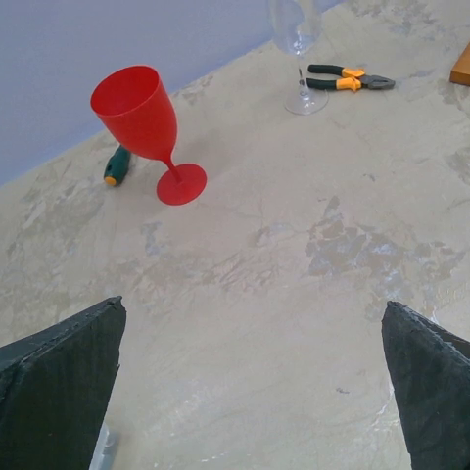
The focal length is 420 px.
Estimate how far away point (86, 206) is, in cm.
60.9
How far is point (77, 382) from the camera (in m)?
0.11
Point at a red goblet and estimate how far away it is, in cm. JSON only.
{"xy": [144, 112], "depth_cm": 44.9}
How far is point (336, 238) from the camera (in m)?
0.51
